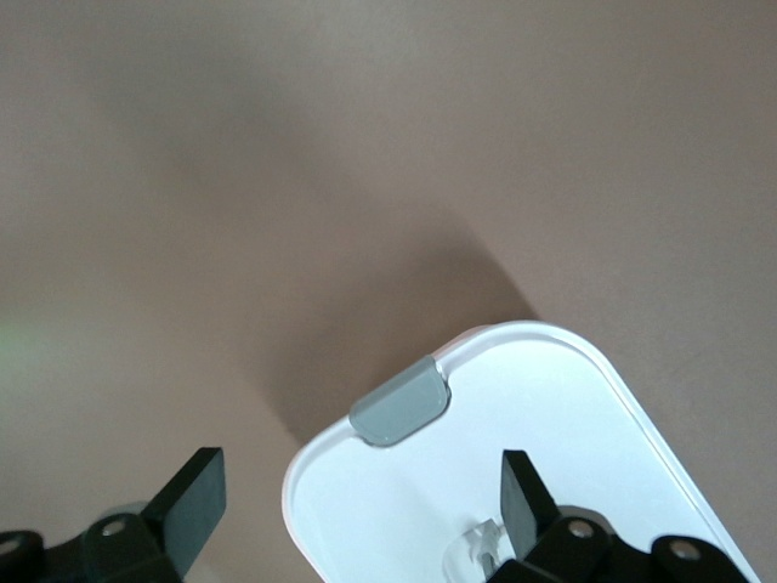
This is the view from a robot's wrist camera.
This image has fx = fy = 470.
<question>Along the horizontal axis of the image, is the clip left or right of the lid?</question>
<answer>Left</answer>
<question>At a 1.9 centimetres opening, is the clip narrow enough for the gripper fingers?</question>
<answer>No</answer>
